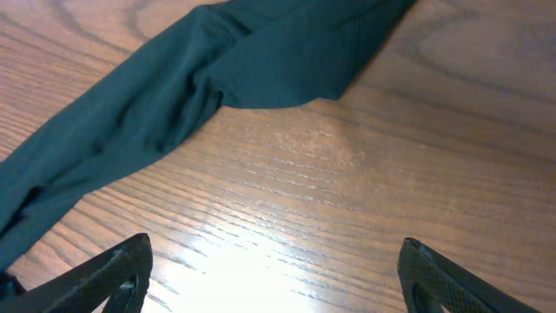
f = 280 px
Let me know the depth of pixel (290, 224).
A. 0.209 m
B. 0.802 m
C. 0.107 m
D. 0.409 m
A.
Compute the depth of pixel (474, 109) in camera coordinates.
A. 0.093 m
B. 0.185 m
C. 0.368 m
B.
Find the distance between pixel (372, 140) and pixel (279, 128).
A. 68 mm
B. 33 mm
A.
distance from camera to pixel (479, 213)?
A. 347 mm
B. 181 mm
B.
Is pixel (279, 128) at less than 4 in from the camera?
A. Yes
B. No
B.
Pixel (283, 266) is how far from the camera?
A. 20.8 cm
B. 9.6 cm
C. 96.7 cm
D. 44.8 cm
A.
